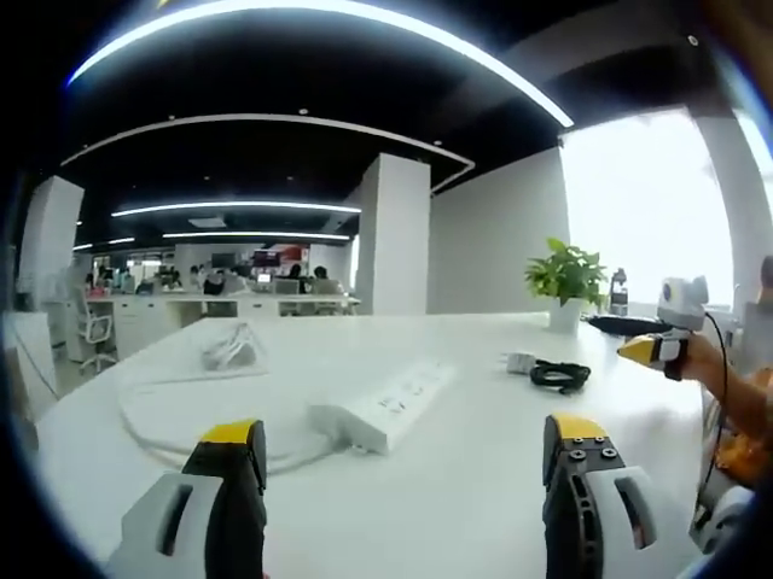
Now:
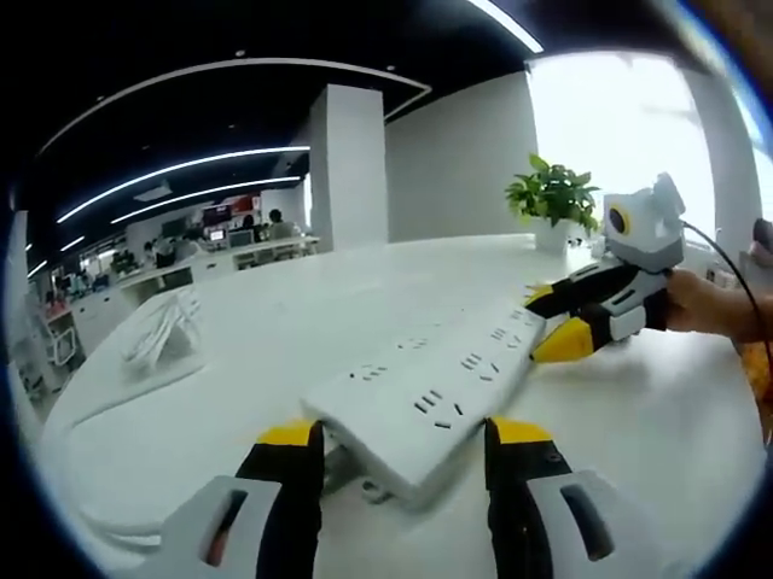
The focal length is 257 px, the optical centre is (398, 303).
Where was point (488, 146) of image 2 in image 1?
[524, 224]
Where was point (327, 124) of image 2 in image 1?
[378, 191]
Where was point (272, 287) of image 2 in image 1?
[317, 335]
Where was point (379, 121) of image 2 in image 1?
[426, 193]
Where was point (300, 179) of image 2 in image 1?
[349, 239]
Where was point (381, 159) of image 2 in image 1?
[425, 231]
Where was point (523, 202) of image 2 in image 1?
[541, 282]
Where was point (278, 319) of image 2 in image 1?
[321, 356]
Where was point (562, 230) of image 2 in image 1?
[573, 308]
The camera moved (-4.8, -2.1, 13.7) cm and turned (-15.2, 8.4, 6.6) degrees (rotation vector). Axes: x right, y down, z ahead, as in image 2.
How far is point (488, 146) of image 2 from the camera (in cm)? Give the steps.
Same point in image 1: (524, 224)
Lens distortion: too large to triangulate
Depth ≈ 220.8 cm
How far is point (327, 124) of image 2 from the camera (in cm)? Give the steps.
Same point in image 1: (378, 191)
Lens distortion: too large to triangulate
Depth ≈ 232.3 cm
